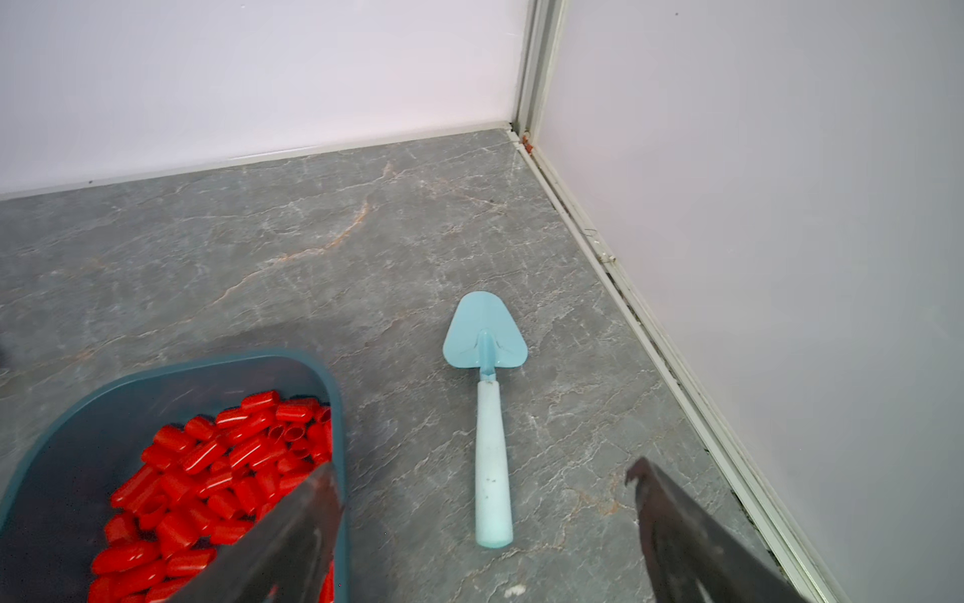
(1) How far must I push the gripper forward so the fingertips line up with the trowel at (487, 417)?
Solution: approximately 0.127 m
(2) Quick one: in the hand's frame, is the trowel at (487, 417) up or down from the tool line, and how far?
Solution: down 0.104 m
